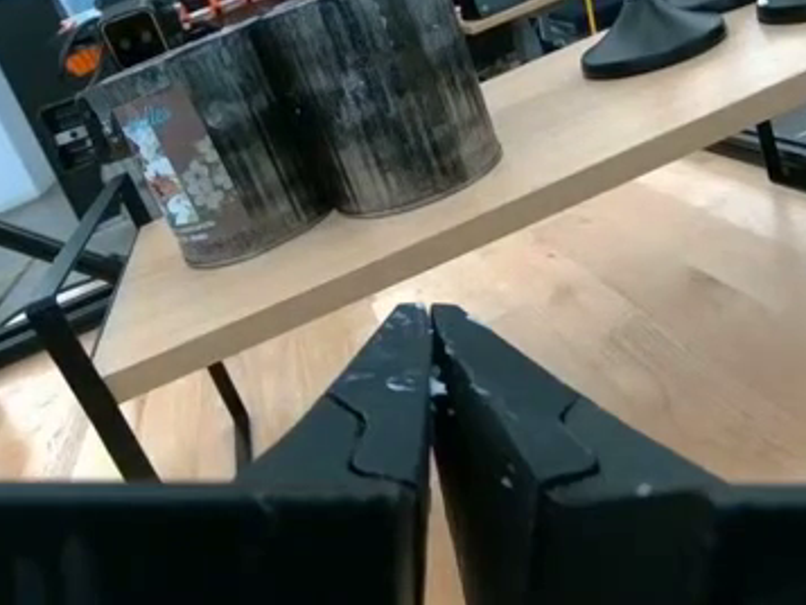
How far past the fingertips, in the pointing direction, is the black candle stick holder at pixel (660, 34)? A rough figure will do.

26 centimetres

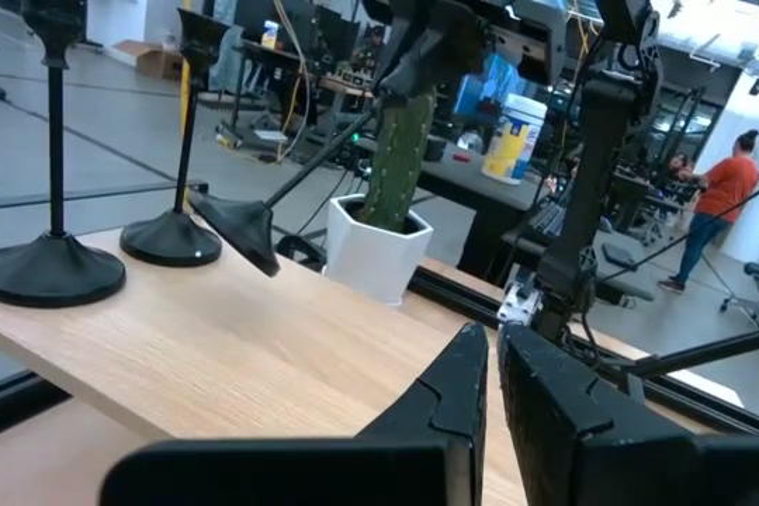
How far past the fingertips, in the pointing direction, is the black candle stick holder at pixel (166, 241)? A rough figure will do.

22 centimetres

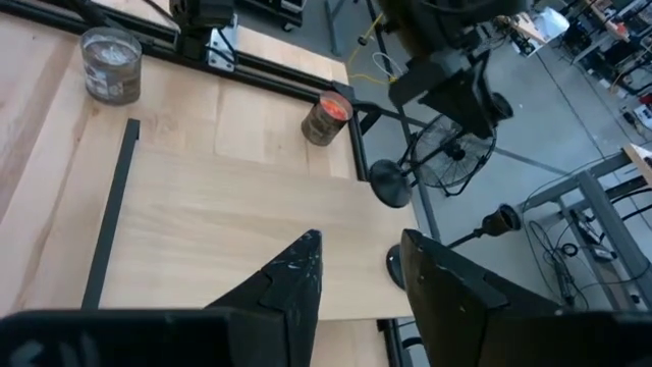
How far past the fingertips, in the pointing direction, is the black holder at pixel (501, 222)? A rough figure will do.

21 centimetres

